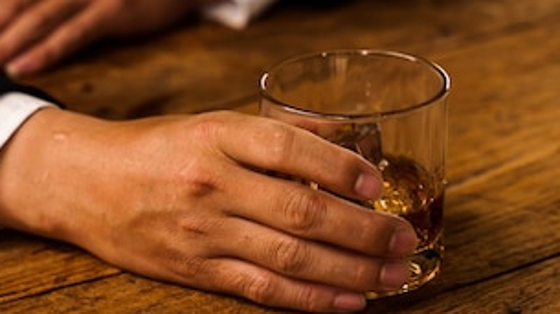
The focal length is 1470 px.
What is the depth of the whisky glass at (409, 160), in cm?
91.3
